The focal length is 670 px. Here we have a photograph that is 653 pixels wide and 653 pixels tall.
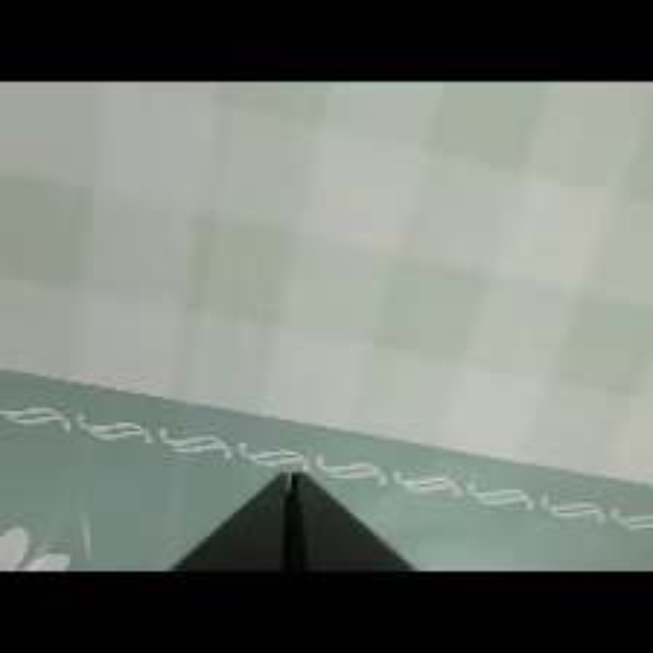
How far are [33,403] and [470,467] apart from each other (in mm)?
209

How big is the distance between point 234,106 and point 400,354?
0.418 feet

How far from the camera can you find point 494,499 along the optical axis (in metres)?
0.333

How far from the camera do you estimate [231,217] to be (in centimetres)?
27.8

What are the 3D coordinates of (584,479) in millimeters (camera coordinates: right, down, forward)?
(148, 58, 330)

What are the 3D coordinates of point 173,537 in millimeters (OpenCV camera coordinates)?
(-55, 87, 333)

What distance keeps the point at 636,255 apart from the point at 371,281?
115mm

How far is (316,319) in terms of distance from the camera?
29.5cm

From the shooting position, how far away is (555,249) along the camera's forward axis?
288 mm

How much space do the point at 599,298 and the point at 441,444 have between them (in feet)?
0.315

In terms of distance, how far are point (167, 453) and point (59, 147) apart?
142mm

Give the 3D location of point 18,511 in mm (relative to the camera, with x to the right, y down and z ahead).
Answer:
(-128, 72, 324)

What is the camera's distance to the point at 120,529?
0.330 meters

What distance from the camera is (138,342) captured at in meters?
0.296

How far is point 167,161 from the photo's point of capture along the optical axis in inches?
10.58

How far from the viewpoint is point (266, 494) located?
176 millimetres

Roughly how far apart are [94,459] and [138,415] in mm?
31

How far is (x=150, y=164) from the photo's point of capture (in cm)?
26.9
